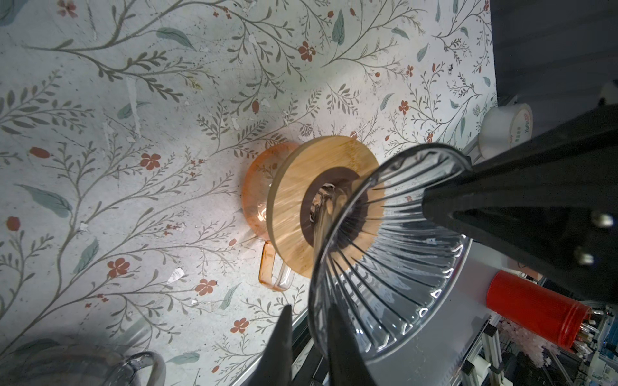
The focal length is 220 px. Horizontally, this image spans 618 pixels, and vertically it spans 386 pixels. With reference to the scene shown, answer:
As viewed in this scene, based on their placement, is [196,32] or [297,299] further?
[297,299]

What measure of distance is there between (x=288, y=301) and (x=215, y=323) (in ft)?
0.278

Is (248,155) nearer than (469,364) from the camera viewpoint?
Yes

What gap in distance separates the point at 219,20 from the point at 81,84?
113mm

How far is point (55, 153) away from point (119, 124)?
1.71 inches

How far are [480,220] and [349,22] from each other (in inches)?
9.45

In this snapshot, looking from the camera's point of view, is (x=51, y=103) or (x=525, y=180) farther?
(x=51, y=103)

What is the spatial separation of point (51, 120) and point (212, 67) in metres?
0.117

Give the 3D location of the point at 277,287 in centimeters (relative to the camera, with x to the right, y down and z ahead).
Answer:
(-3.6, 10.0, 24.7)

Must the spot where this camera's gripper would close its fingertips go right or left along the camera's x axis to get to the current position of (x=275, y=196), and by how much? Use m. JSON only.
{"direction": "left", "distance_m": 0.020}

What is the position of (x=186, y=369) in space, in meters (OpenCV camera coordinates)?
(-0.128, 0.172, 0.226)

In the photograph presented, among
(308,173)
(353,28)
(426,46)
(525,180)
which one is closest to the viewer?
(525,180)

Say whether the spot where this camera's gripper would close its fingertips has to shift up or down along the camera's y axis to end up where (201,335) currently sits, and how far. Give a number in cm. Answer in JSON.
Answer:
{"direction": "down", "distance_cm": 8.8}

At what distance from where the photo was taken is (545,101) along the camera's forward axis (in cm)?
44.3

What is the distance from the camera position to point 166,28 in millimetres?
172

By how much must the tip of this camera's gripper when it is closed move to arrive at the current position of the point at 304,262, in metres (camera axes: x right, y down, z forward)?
(-0.002, -0.005, 0.059)

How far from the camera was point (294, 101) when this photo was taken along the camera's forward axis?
0.233 metres

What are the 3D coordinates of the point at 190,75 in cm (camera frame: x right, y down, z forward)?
(-10.1, -9.4, 18.5)

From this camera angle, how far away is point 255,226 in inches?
9.09

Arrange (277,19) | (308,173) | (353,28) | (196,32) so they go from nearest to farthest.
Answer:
(308,173) < (196,32) < (277,19) < (353,28)

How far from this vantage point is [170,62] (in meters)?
0.177

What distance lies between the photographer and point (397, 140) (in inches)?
12.52

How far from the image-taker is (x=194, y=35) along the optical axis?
181 mm

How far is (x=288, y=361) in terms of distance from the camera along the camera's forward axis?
72mm

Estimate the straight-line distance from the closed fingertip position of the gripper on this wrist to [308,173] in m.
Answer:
0.078

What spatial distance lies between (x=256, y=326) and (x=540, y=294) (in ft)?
2.119

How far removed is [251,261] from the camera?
0.788 feet
